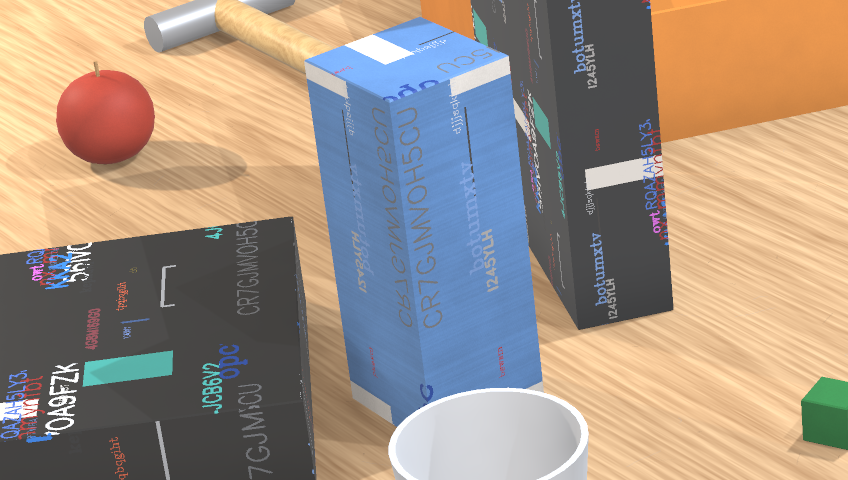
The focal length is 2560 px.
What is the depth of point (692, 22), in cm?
155.3
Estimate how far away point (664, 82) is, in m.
1.566
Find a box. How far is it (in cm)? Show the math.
Position in the image: (425, 216)
Endpoints: (329, 233), (523, 205)
Size in the image = sqrt((523 - 329)**2 + (233 - 205)**2) = 196 px
Actual size ~ 10.1 cm
Distance = focal length * actual size / size in the image = 2560 * 10.1 / 196 = 131.9 cm
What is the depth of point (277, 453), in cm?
125.9
